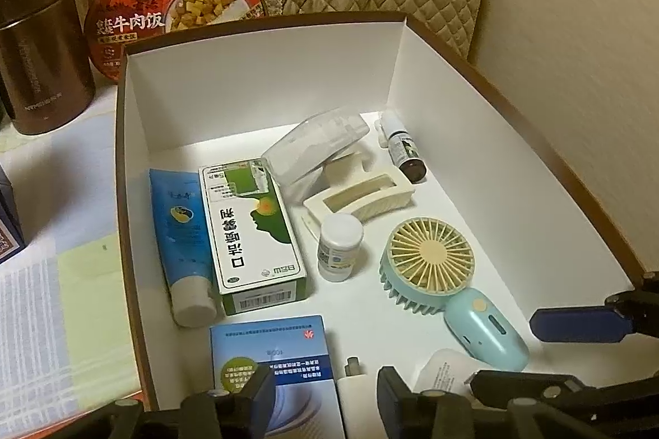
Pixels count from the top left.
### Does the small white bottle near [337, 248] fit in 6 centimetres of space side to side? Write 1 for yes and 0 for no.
1

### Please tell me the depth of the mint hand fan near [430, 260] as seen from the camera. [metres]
Approx. 0.272 metres.

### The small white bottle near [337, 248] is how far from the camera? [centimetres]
Approx. 26.0 centimetres.

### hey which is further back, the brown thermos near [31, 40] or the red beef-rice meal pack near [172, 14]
The red beef-rice meal pack.

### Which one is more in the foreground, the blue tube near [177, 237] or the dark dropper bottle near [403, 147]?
The blue tube.

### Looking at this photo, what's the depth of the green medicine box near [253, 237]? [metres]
Approx. 0.272 metres.

